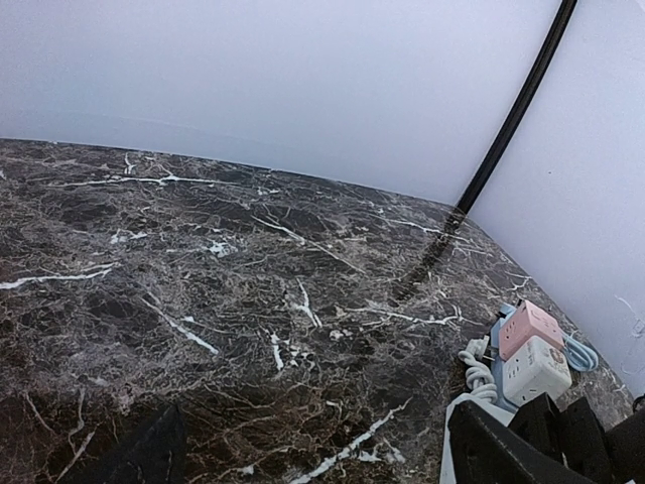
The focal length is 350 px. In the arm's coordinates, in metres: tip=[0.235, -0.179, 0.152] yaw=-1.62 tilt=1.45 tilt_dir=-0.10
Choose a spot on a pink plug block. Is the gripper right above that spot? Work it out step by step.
Pink plug block: at (529, 322)
Where the gripper would land: below the picture
Offset right in the picture ≈ 0.276 m
Offset up in the picture ≈ 0.185 m
Picture right, in the arm's axes = (cos(yaw), sin(yaw)) = (cos(-1.62), sin(-1.62)) = (-0.049, -0.999)
Picture up, in the arm's axes = (-sin(yaw), cos(yaw)) = (0.999, -0.049)
Move = offset right * picture right + offset up * picture up = 0.276 * (-0.049, -0.999) + 0.185 * (0.999, -0.049) = (0.171, -0.285) m
New position = tip + move = (0.235, -0.179) + (0.171, -0.285) = (0.406, -0.464) m
Distance to move = sqrt(0.171^2 + (-0.285)^2) = 0.332 m
Lined up (within 0.02 m)? 0.332 >= 0.02, so no
